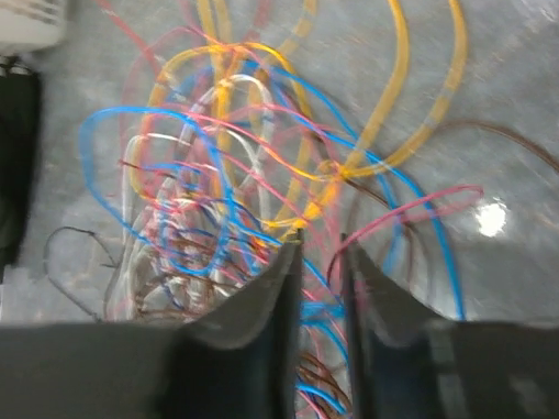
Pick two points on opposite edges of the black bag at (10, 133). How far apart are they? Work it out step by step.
True span ~ 24.9 cm
Edges: (10, 57), (10, 263)
Span in the image = 263 - 57 = 206 px
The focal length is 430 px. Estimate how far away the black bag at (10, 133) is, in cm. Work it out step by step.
Depth = focal length * true span / span in the image = 430 * 24.9 / 206 = 52.0 cm
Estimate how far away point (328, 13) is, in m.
0.221
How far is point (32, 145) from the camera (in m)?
0.503
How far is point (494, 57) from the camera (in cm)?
16.4
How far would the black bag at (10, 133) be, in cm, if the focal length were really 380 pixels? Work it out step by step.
Depth = focal length * true span / span in the image = 380 * 24.9 / 206 = 45.9 cm
